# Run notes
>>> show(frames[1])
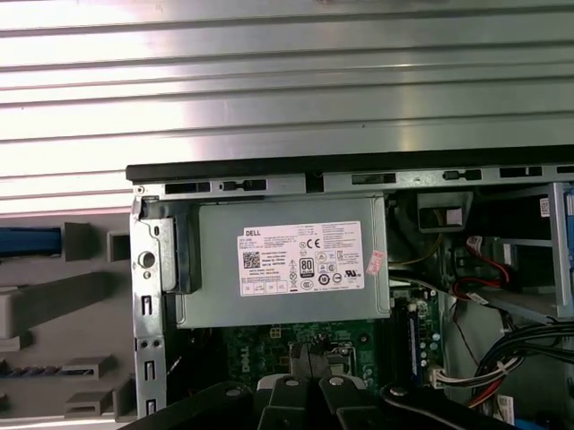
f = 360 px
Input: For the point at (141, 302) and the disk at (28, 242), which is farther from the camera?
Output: the disk at (28, 242)
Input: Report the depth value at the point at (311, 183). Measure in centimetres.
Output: 21.4cm
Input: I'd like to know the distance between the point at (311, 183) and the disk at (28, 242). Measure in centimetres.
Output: 24.6cm
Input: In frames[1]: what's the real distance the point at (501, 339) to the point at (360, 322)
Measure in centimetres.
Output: 12.7cm
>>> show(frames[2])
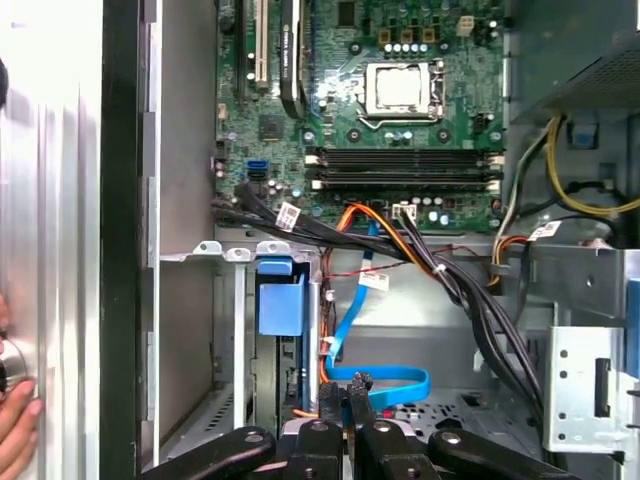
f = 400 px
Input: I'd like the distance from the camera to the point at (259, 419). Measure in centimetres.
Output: 20.7cm
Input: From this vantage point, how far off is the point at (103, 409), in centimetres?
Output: 18.9cm
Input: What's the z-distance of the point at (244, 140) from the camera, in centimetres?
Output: 34.1cm
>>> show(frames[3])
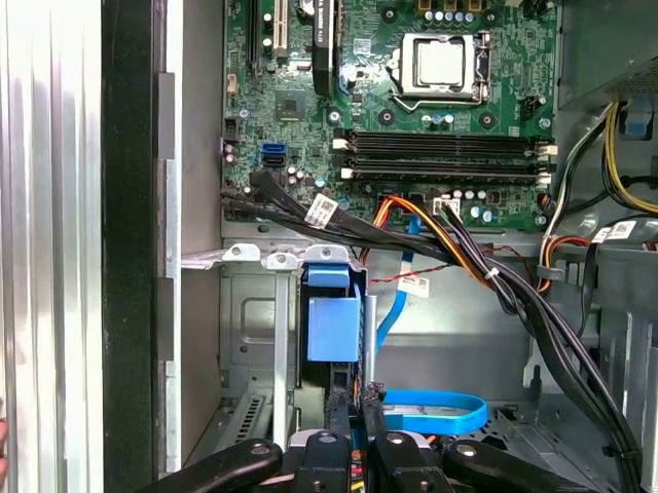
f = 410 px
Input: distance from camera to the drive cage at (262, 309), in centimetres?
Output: 32.0cm
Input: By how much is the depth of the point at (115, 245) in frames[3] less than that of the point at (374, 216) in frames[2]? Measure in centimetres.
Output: 14.8cm
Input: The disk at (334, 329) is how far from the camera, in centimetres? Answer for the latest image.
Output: 16.5cm
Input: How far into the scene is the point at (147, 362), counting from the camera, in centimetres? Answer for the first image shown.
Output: 20.5cm
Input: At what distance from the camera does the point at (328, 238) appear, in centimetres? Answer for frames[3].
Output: 24.4cm
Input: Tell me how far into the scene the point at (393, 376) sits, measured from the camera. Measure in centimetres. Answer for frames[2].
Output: 23.4cm
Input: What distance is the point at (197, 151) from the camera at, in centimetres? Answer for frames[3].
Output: 24.8cm
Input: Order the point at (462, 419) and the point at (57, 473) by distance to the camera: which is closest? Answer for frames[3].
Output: the point at (462, 419)
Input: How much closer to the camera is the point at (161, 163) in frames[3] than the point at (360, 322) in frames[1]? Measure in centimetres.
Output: 21.2cm
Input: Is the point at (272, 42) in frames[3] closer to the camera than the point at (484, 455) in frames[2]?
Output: no
